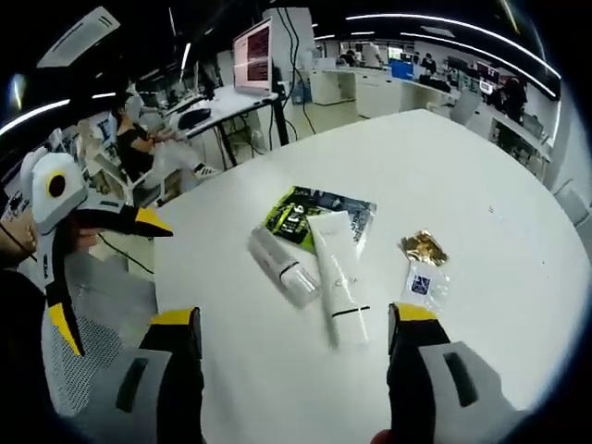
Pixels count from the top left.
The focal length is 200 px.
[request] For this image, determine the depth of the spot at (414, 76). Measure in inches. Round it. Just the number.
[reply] 62
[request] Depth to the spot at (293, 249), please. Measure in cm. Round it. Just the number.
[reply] 27
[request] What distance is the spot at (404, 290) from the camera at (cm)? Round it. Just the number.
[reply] 20
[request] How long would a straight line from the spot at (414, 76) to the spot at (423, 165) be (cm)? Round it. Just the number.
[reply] 243
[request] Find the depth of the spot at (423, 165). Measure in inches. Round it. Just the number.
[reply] 15
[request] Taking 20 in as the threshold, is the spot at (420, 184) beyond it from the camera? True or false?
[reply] False.
